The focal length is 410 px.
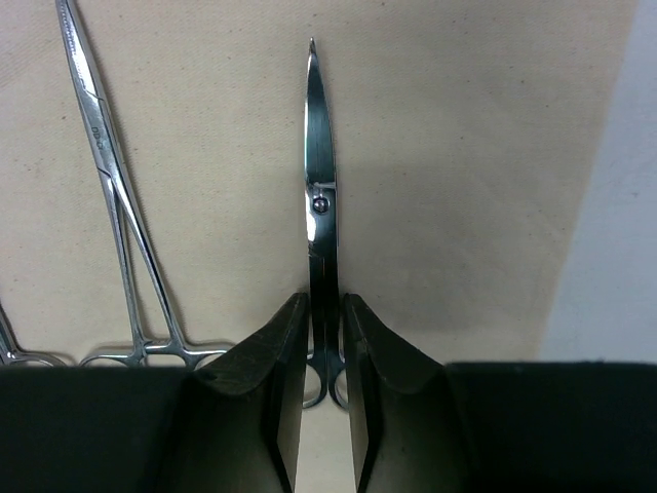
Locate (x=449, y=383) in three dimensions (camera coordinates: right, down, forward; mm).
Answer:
(11, 13, 38)

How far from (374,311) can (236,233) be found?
0.182ft

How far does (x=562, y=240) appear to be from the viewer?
134 mm

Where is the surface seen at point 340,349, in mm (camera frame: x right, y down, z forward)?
(5, 39, 151)

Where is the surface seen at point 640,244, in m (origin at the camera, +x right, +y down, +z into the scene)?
(0.106, 0.000, 0.135)

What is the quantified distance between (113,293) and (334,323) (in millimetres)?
79

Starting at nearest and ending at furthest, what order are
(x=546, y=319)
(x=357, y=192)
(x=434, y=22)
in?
(x=434, y=22), (x=357, y=192), (x=546, y=319)

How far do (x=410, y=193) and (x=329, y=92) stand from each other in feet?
0.128

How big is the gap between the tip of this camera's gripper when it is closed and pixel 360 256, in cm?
2.5

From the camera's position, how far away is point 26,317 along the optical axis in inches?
5.76

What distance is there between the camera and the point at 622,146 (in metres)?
0.121

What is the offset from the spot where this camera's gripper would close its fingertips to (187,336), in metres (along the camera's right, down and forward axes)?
(-0.049, 0.015, 0.001)

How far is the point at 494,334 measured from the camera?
0.150m

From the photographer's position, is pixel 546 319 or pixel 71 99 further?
pixel 546 319

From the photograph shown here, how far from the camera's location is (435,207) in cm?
12.8

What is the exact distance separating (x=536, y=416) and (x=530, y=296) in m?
0.125

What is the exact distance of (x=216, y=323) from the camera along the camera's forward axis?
0.147 metres

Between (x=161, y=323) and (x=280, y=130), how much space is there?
8.3cm

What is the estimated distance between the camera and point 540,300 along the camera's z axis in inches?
5.66

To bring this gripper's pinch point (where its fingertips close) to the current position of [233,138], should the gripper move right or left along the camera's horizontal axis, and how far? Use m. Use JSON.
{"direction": "left", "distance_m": 0.024}

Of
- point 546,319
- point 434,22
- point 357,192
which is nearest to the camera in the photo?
point 434,22

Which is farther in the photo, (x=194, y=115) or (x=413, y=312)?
(x=413, y=312)

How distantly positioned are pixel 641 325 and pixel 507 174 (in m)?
0.084

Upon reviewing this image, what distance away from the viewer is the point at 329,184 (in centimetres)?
12.4

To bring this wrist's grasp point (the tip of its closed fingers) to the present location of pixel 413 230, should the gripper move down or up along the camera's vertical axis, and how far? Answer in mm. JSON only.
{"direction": "up", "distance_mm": 23}

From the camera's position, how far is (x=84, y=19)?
0.106m
